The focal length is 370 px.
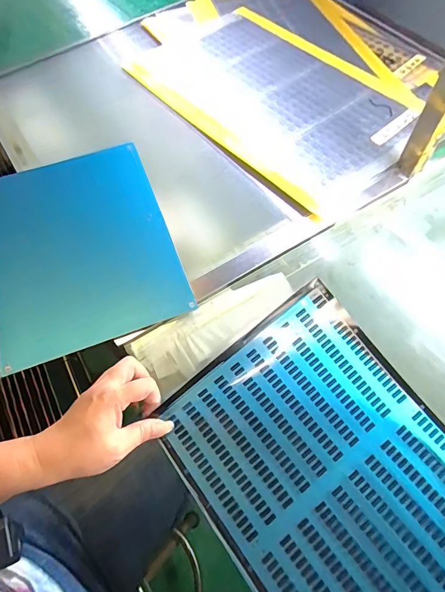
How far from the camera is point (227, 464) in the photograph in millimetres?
377

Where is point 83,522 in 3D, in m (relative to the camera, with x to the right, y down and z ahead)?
(-0.162, 0.265, 0.433)

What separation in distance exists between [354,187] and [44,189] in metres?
0.475

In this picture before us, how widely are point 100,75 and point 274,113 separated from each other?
0.362 m

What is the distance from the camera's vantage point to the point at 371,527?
34.4 centimetres

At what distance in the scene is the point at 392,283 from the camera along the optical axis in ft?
1.565

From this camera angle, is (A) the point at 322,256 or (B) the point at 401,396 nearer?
(B) the point at 401,396

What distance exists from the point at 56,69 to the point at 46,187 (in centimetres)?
32.7

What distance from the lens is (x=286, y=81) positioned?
685mm

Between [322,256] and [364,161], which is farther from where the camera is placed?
[364,161]

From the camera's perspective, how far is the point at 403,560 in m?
0.331

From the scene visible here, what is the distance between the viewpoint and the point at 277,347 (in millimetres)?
391

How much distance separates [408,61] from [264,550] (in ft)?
2.694

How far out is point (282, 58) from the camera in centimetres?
73.4

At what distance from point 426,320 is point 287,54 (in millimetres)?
607

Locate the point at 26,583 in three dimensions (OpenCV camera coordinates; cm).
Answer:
(-18.3, 26.9, 34.6)

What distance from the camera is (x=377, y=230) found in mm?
521

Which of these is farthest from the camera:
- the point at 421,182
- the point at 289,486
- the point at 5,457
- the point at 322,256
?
the point at 421,182

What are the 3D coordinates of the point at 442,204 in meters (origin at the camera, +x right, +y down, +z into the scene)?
(0.323, -0.134, 0.542)

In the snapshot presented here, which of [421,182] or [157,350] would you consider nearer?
[157,350]

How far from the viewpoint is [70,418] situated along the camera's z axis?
349 millimetres

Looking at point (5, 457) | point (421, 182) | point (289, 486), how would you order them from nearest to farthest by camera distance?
point (5, 457) < point (289, 486) < point (421, 182)

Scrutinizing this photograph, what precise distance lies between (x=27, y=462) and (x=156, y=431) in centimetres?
11.9
